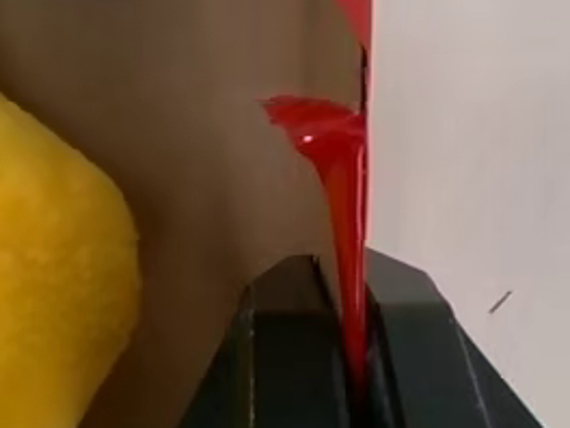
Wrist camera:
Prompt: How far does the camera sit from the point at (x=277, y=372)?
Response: 6.7cm

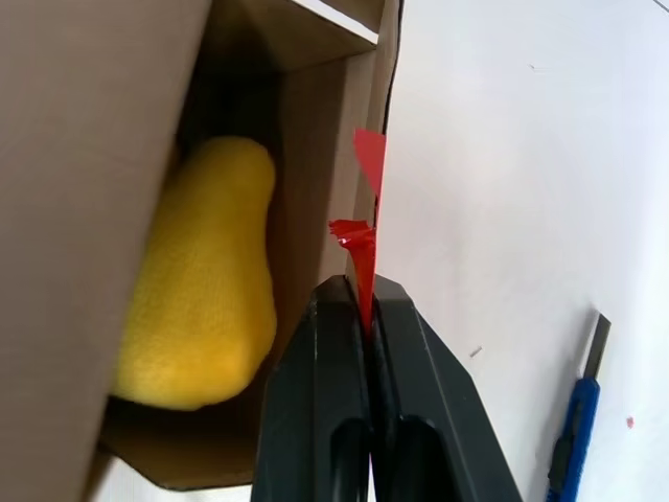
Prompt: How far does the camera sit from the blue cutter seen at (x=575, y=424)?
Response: 20.1cm

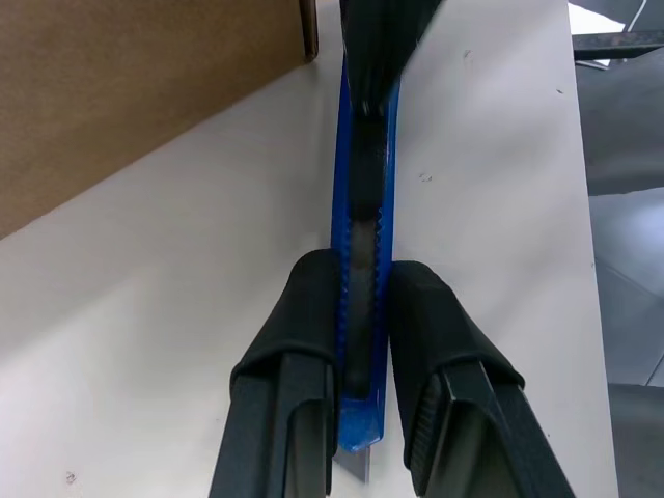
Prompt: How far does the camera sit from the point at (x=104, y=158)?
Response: 11.6cm

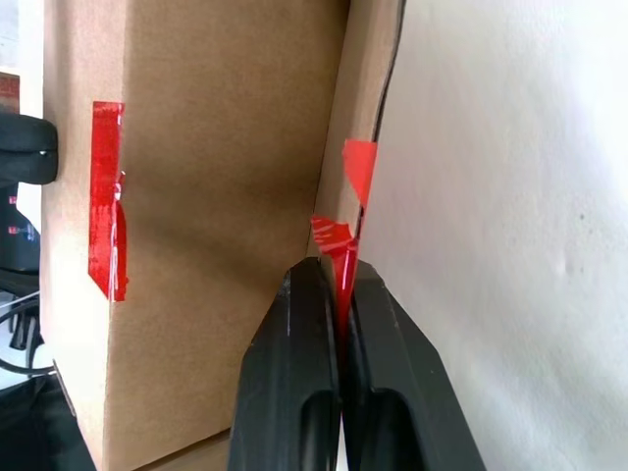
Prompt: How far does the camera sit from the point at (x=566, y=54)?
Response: 8.5cm

